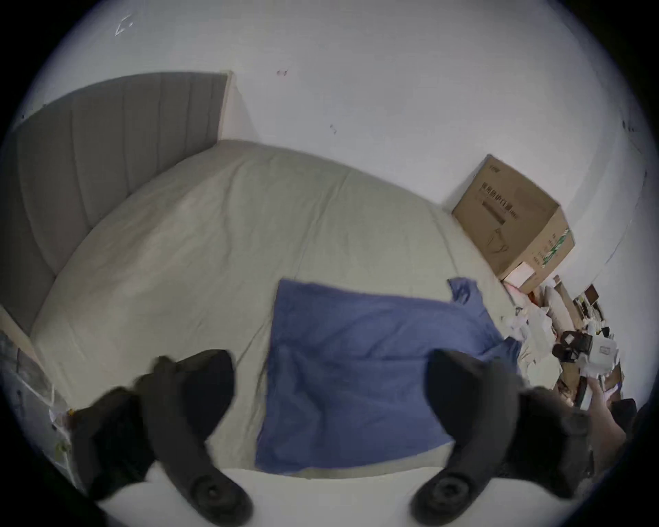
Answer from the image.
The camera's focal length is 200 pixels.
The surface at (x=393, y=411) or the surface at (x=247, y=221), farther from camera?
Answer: surface at (x=247, y=221)
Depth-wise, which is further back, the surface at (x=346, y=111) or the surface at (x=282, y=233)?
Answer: surface at (x=346, y=111)
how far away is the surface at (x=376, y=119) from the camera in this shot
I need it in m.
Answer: 0.787
